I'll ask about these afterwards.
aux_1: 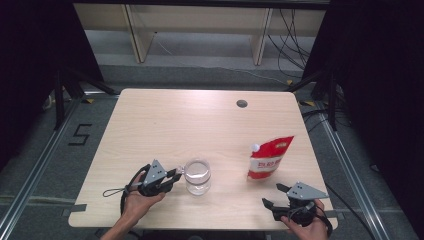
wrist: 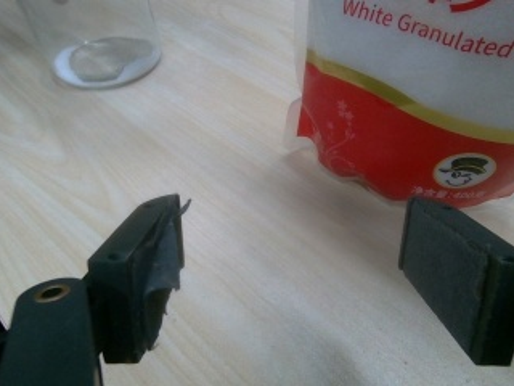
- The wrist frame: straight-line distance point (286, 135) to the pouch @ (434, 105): 9.7 cm.
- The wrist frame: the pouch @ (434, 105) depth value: 12.2 cm.
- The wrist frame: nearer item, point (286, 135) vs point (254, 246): Point (254, 246).
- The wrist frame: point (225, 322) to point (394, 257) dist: 8.2 cm.
